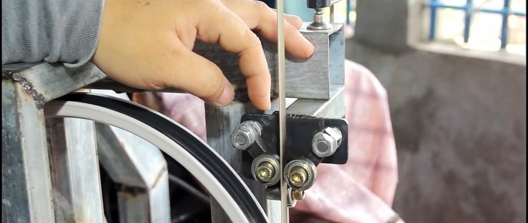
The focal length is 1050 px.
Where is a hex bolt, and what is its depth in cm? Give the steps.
Pixel: (326, 142)
Edge pixels: (314, 153), (339, 129)
Size in the image = √((339 - 314)² + (153 - 129)²) = 35 px
True size ≈ 2.2 cm
Depth = focal length × true size / size in the image = 1050 × 2.2 / 35 = 66.0 cm
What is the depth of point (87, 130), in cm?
84.3
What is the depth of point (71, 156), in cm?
83.3
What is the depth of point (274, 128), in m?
0.712
